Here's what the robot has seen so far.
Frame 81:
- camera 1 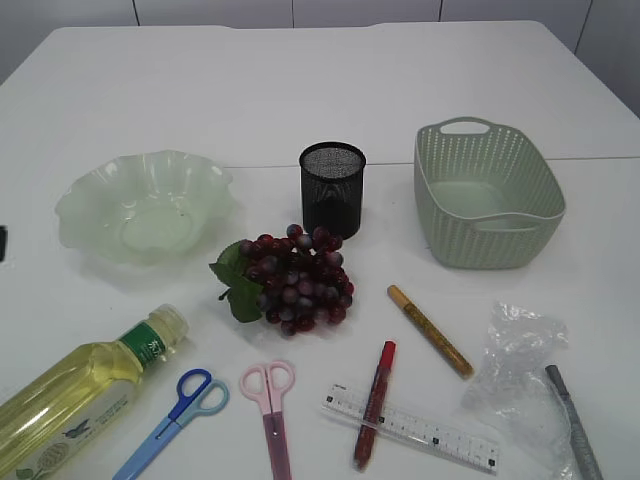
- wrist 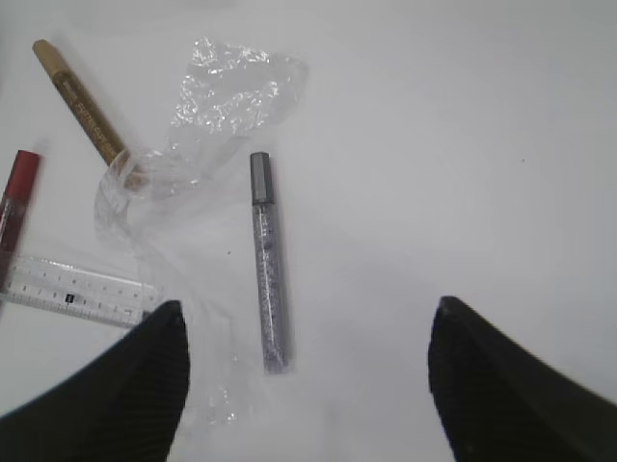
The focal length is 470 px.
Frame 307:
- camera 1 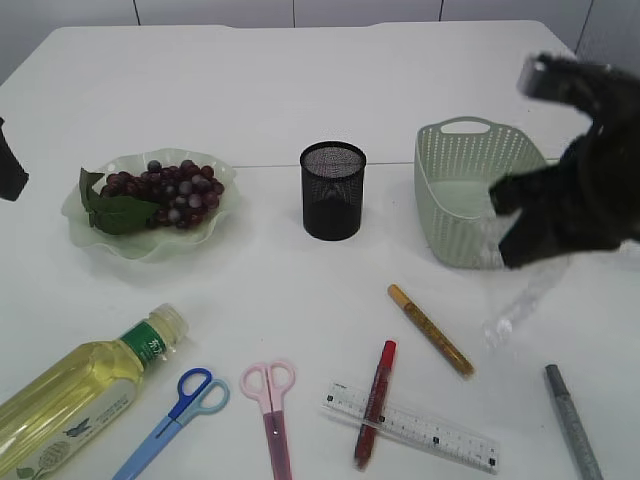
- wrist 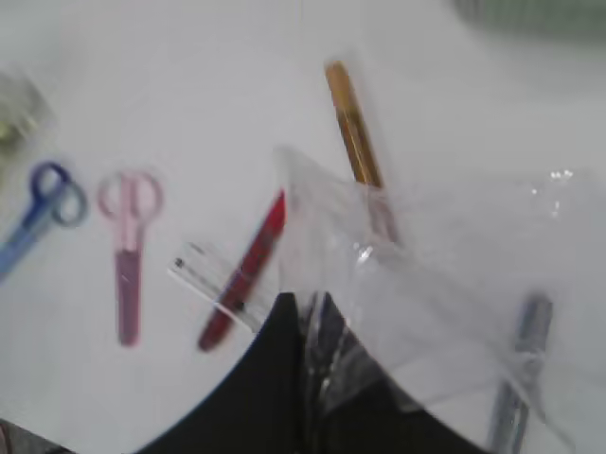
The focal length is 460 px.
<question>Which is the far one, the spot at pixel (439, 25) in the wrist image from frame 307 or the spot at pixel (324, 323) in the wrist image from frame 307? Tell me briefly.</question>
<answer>The spot at pixel (439, 25) in the wrist image from frame 307 is more distant.</answer>
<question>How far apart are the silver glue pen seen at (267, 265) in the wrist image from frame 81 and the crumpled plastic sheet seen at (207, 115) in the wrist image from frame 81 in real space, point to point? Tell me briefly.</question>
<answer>About 10.9 cm apart.</answer>
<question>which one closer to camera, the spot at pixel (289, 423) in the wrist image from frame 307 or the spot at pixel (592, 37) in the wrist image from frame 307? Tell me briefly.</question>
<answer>the spot at pixel (289, 423) in the wrist image from frame 307</answer>
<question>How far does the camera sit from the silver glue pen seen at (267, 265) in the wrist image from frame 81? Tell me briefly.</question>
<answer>Roughly 27.4 cm.</answer>
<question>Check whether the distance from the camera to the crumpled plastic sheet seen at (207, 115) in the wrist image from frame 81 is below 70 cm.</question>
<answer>yes</answer>
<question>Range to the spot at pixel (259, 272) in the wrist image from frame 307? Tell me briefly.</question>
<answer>Approximately 31.7 cm.</answer>
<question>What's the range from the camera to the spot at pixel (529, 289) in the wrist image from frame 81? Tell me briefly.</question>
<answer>Looks like 26.1 cm.</answer>
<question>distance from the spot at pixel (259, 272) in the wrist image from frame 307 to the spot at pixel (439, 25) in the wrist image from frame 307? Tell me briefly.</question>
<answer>Just about 19.4 cm.</answer>
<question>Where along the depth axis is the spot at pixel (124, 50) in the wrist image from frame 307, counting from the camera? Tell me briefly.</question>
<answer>34.6 cm, roughly.</answer>
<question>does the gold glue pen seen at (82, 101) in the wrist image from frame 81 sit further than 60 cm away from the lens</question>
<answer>no</answer>
